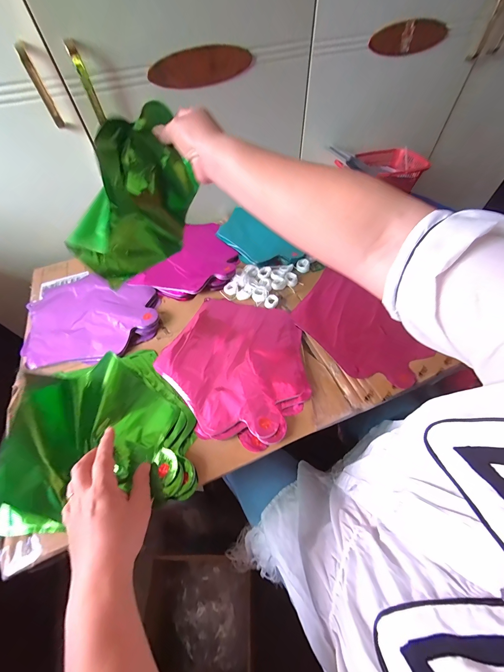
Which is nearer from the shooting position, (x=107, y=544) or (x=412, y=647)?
(x=412, y=647)

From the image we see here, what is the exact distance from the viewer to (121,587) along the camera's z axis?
0.23 meters

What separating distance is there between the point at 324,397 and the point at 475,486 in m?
0.22

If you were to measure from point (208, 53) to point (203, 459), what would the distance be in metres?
0.68

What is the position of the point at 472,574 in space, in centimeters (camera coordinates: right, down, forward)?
(14.8, 16.0, 17.2)

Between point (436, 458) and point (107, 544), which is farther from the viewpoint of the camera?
point (107, 544)

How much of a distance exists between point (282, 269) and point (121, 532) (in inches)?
18.80

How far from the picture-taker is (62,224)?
65.0cm

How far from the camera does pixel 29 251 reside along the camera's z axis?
659 millimetres

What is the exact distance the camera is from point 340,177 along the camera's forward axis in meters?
0.24

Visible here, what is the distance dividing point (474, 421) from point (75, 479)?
39.8 cm

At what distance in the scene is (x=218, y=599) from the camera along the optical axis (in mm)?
671

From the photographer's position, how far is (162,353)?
42.9 cm

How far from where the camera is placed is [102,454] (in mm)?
294

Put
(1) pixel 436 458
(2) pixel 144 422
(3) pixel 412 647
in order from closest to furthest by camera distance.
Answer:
(3) pixel 412 647 → (1) pixel 436 458 → (2) pixel 144 422

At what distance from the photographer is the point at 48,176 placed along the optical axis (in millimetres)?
578

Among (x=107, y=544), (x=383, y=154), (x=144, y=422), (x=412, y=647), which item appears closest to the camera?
(x=412, y=647)

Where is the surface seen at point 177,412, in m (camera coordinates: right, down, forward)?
(-0.111, 0.113, 0.377)

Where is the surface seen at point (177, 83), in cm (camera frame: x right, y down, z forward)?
(-13.9, -47.5, 47.8)

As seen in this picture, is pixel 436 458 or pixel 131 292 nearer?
pixel 436 458

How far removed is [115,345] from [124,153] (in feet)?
0.94

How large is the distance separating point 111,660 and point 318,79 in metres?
1.24

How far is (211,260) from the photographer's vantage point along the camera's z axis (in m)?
0.57
